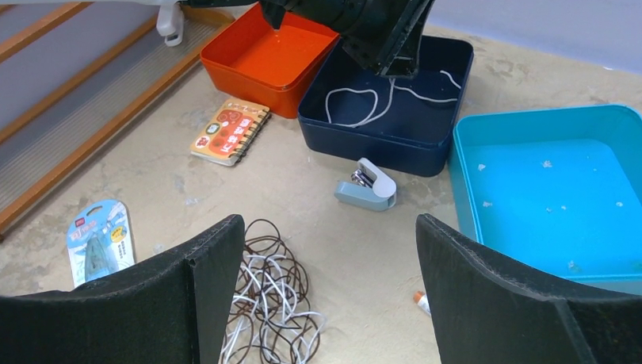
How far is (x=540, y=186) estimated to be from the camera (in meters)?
0.371

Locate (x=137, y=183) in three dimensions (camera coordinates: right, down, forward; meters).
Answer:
(-0.254, 0.002, 0.483)

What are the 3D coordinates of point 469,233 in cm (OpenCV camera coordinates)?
(14.4, 5.0, 32.7)

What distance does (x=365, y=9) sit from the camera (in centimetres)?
29.9

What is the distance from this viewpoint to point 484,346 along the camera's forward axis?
8.2cm

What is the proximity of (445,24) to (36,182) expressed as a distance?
0.677 meters

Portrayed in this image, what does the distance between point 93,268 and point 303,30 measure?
482 mm

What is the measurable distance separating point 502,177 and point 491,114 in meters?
0.074

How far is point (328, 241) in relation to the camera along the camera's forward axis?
384 mm

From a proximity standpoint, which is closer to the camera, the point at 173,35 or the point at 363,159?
the point at 363,159

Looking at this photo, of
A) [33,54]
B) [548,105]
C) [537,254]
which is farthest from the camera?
[33,54]

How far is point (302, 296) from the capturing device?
349 millimetres

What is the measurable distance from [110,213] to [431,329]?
0.418 metres

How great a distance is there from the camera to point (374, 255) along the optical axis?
365mm

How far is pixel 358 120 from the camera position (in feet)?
1.549

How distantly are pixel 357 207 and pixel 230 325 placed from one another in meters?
0.185

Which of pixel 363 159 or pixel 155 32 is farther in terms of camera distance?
pixel 155 32

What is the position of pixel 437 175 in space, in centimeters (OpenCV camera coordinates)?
(13.8, -0.8, 40.5)

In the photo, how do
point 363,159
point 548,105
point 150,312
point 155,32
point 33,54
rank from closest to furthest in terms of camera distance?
1. point 150,312
2. point 363,159
3. point 548,105
4. point 33,54
5. point 155,32

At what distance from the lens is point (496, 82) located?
469 mm

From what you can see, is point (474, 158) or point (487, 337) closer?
point (487, 337)

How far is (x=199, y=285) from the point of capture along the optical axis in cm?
10.1

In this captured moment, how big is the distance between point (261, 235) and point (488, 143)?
11.55 inches
